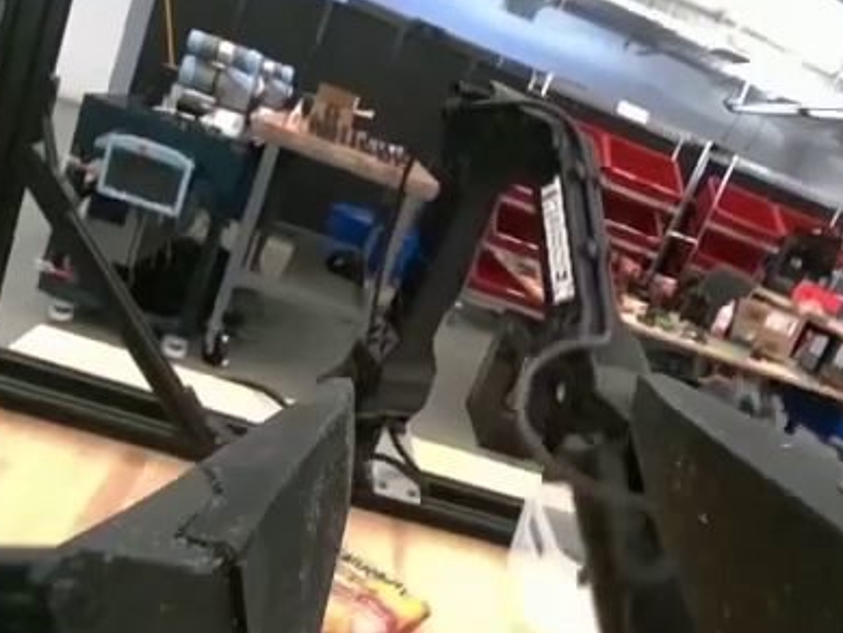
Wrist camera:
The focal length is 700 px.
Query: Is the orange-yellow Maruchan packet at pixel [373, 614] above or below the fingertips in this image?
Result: below
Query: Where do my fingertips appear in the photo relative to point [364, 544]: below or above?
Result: above
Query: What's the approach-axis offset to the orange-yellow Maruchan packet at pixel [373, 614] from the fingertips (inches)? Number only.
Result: 11.0
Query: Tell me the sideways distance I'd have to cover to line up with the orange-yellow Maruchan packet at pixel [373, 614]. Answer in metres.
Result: 0.046 left
